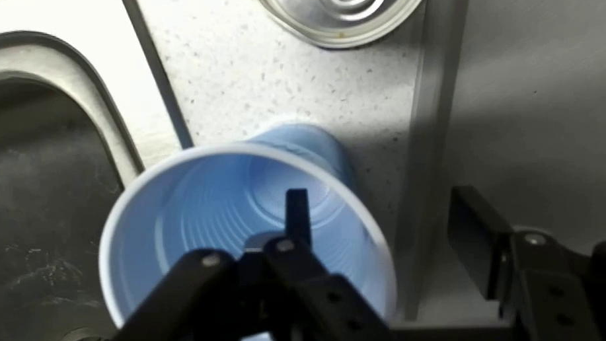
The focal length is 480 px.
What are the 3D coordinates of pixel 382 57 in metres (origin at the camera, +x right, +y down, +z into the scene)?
(0.039, -0.056, 0.238)

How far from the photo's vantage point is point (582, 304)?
0.301 feet

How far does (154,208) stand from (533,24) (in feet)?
0.610

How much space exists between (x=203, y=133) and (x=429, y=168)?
11.9 cm

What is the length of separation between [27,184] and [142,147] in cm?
22.4

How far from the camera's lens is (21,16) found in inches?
9.83

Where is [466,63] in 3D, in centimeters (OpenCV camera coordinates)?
(7.8, -5.1, 23.2)

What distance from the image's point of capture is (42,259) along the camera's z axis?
446mm

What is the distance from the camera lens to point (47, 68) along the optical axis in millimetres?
260

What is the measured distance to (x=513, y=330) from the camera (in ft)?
0.311

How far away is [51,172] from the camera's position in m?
0.416

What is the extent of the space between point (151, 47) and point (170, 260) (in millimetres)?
120

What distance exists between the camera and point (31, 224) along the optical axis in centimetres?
43.6

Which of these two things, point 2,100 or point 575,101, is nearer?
point 575,101

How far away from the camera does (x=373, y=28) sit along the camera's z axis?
135 mm

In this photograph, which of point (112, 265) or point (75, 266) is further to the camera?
point (75, 266)

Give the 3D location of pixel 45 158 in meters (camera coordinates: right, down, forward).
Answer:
(-0.222, -0.010, 0.411)

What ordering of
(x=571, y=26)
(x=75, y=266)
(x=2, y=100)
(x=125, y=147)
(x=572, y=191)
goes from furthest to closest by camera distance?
1. (x=75, y=266)
2. (x=2, y=100)
3. (x=125, y=147)
4. (x=572, y=191)
5. (x=571, y=26)

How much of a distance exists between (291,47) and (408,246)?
0.384ft

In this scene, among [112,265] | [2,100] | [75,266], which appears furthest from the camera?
[75,266]

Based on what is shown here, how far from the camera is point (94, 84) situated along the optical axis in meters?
0.258

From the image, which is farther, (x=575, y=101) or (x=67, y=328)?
(x=67, y=328)

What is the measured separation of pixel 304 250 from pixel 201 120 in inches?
6.01
